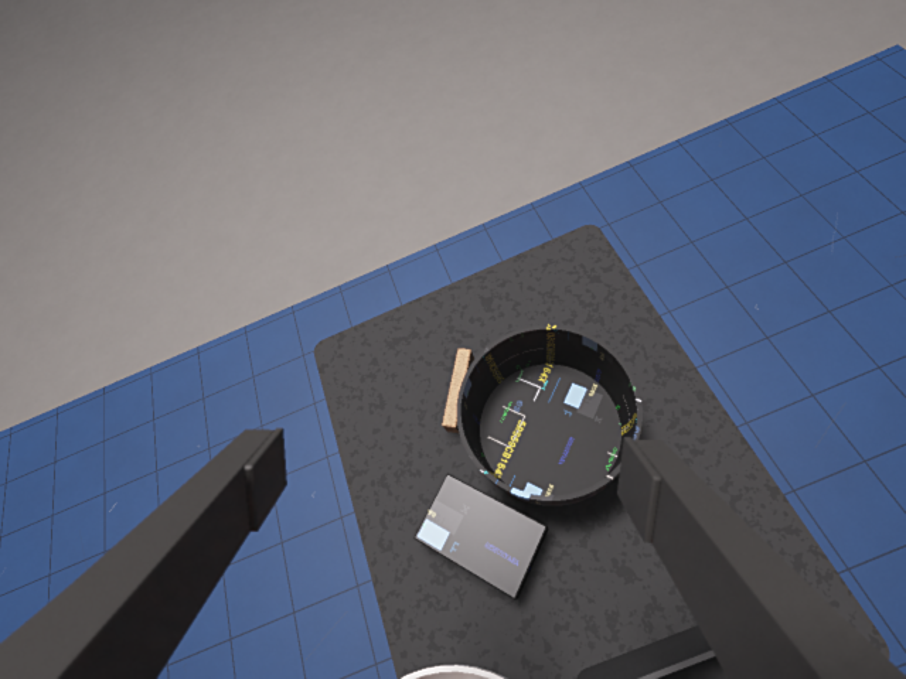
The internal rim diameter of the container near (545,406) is 0.096 metres.
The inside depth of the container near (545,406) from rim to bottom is 0.045 metres.
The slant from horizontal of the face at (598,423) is 0°.
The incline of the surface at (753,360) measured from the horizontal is 0°.
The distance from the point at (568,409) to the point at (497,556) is 0.100 metres.
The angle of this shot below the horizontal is 62°.
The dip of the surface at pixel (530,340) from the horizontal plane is 88°.
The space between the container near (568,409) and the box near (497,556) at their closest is 0.006 metres.
